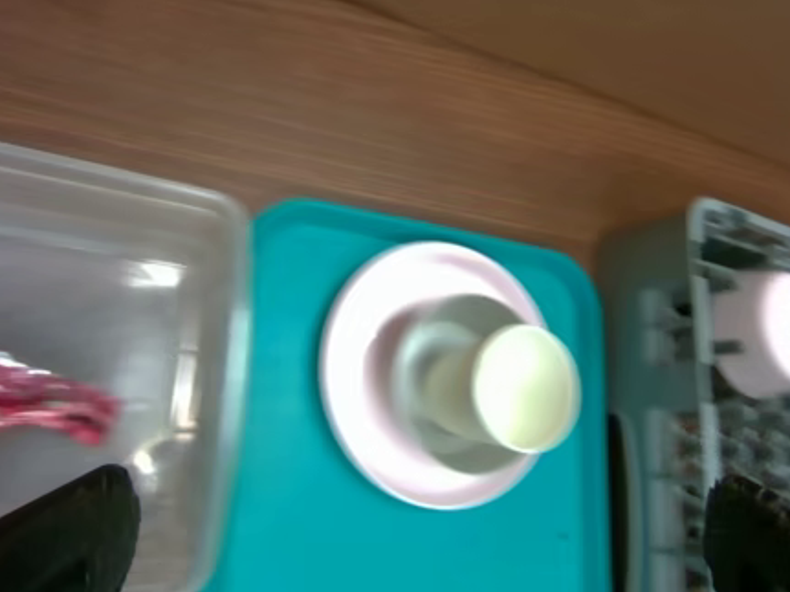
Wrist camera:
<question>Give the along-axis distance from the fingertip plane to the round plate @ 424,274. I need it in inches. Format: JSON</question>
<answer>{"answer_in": 13.1}</answer>
